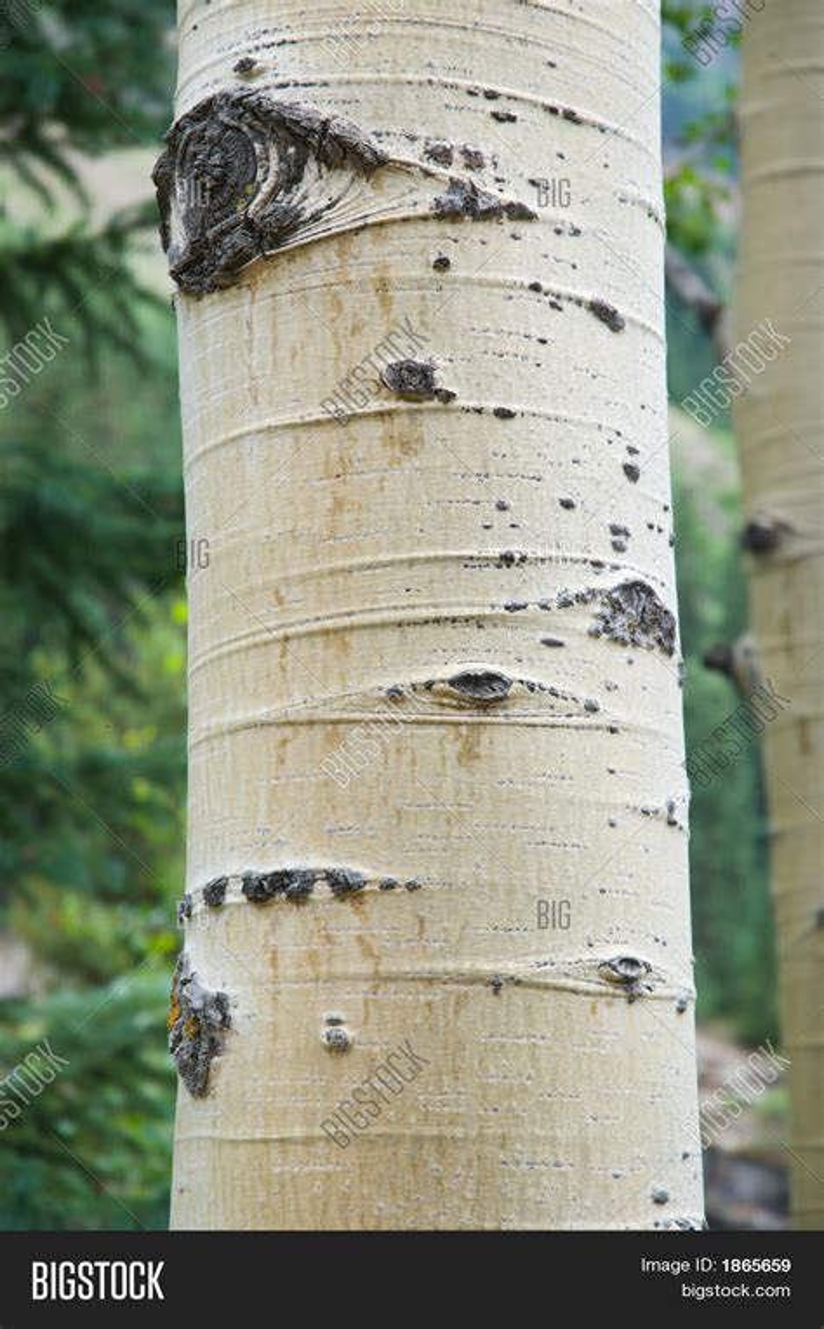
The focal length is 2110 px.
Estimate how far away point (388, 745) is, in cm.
97.9
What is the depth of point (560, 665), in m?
0.996
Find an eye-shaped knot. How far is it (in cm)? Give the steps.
Location: (249, 181)
Edge pixels: (162, 239), (348, 120)
Span in pixels = √((348 − 162)² + (239 − 120)²) = 221 px
True span ≈ 11.0 cm
Depth = focal length × true span ÷ span in pixels = 2110 × 11.0 ÷ 221 = 105.0 cm
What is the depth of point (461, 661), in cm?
97.9
